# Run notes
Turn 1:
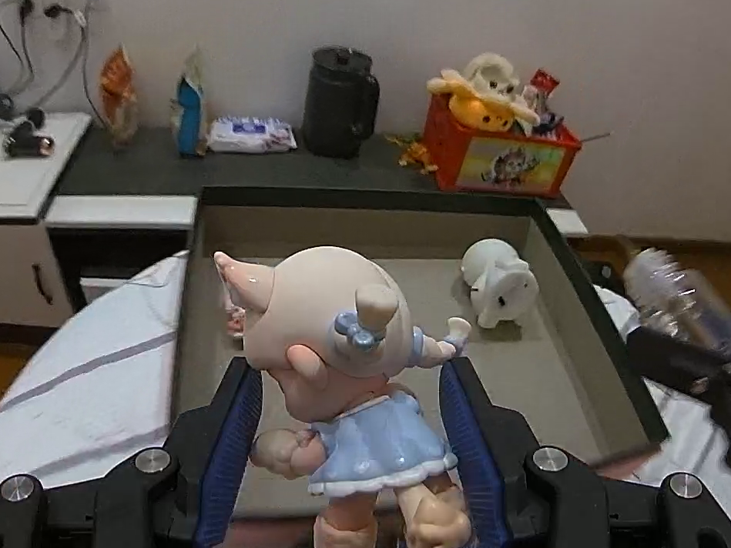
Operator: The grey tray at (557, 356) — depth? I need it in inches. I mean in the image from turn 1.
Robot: 12.9 in.
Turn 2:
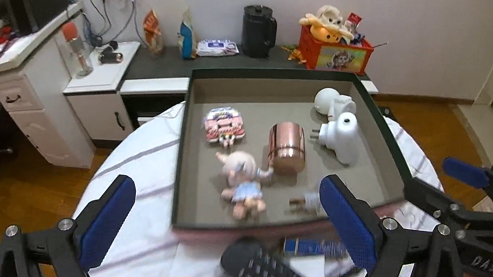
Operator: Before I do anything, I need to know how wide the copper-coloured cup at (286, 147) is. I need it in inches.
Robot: 1.7 in.
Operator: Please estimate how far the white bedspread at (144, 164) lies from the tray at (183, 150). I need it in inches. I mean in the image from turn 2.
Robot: 2.8 in.
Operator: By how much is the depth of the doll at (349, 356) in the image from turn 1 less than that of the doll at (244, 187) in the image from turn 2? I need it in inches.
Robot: 5.4 in.
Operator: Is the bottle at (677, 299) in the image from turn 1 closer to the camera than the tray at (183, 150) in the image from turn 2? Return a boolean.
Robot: True
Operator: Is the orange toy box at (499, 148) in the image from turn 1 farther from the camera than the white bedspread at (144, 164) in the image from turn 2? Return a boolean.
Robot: True
